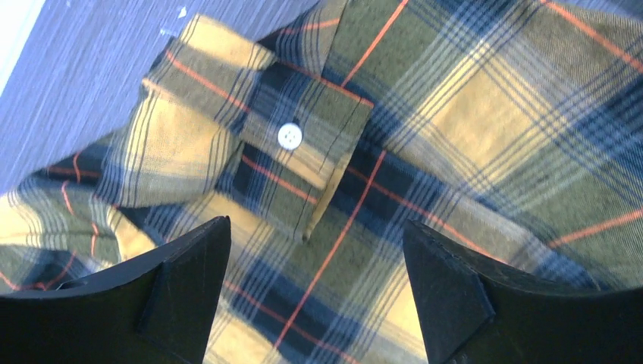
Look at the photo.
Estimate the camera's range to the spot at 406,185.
~178mm
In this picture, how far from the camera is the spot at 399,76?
~161mm
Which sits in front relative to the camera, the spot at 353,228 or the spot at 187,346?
the spot at 187,346
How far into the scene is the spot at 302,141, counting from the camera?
~168mm
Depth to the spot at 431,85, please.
~157mm
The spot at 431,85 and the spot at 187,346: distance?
~147mm
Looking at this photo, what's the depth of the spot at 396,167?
~178mm
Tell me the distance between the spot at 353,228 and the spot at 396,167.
~43mm
